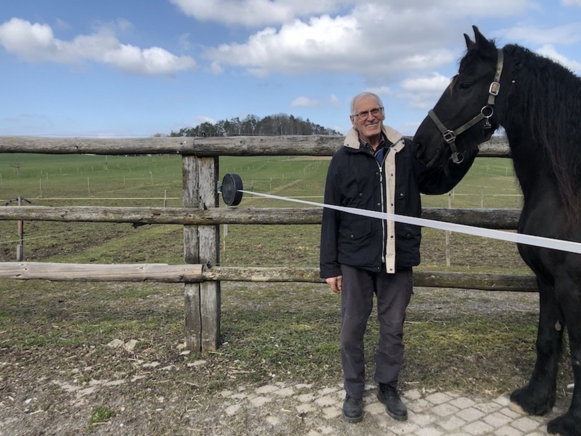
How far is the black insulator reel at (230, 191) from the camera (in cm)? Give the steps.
Edges: (231, 173), (231, 206)
Physical span: about 26.3 cm
Span in the image = 206 - 173 = 33 px
Focal length: about 420 px
Distance from the camera = focal length * physical span / span in the image = 420 * 26.3 / 33 = 334.7 cm
